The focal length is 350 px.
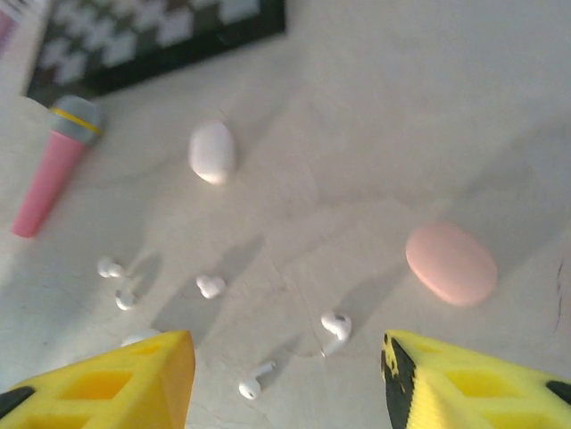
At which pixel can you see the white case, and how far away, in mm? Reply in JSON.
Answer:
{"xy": [212, 150], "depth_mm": 329}

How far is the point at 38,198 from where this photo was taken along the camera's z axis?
411 mm

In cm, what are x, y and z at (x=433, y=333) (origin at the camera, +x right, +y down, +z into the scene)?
(10.4, 8.1, 23.8)

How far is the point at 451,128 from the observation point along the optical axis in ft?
0.919

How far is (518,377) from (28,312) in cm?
46.2

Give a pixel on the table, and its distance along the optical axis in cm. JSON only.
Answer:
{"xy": [375, 134], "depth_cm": 30.2}

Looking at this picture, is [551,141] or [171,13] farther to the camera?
[171,13]

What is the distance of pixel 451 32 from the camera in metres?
0.308

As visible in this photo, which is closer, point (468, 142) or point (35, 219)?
point (468, 142)

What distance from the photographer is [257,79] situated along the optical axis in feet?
1.224

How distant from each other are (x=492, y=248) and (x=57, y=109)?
45.8 cm

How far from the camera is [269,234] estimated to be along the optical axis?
307 mm

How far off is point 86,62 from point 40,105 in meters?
0.144

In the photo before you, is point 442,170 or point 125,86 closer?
point 442,170

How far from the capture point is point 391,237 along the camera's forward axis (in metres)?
0.269

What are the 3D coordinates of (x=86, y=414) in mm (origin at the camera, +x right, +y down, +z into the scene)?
(-32, 33, 57)

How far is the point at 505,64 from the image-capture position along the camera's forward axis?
0.922 feet

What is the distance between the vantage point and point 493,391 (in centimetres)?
6.8

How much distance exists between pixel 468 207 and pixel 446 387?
0.738 feet
